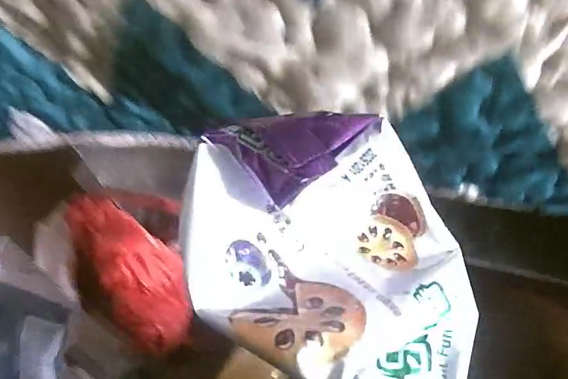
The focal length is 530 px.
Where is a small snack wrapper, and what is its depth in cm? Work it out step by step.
Position in the image: (320, 253)
Edges: (183, 214), (469, 285)
Size in the image = sqrt((469 - 183)**2 + (285 - 214)**2) = 295 px
Actual size ~ 8.1 cm
Distance from the camera = focal length * actual size / size in the image = 530 * 8.1 / 295 = 14.6 cm
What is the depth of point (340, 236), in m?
0.140
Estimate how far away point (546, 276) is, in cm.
37.6
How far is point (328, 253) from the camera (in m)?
0.138
